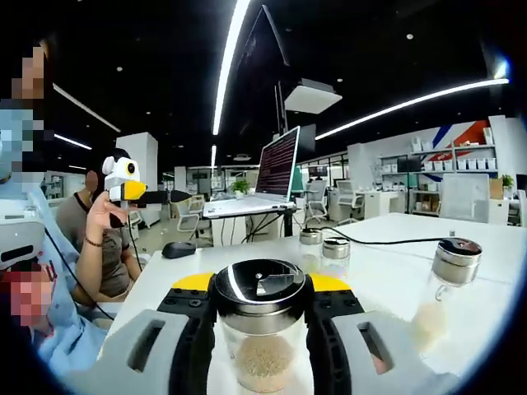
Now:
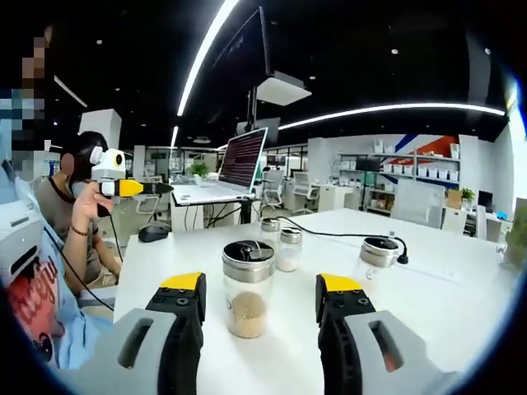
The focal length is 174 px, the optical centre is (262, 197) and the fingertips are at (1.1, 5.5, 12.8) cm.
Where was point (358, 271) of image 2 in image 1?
[428, 292]
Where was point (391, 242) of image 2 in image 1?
[472, 245]
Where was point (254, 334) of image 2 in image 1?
[272, 389]
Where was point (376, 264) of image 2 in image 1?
[455, 280]
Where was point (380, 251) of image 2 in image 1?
[461, 259]
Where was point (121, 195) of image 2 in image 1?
[126, 199]
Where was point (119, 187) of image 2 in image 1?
[124, 191]
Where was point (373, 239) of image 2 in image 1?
[444, 240]
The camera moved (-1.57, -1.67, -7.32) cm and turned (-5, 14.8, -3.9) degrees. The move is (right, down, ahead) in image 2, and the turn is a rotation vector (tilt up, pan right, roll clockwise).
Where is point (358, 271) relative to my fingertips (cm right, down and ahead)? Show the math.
Same point in image 1: (428, 292)
Lens distortion: too large to triangulate
Depth ≈ 19.6 cm
Right of the camera ≈ 13.2 cm
Down from the camera ≈ 10.3 cm
From the fingertips = (right, down, depth) - fingertips = (13.2, 10.3, 19.6) - (1.1, 5.5, 12.8) = (12.1, 4.8, 6.8) cm
Between the fingers? no
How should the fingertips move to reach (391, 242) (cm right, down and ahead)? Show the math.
Same point in image 1: (472, 245)
Lens distortion: too large to triangulate
Depth ≈ 18.2 cm
Right of the camera ≈ 17.5 cm
Down from the camera ≈ 6.2 cm
From the fingertips = (right, down, depth) - fingertips = (17.5, 6.2, 18.2) - (1.1, 5.5, 12.8) = (16.4, 0.7, 5.4) cm
Between the fingers? no
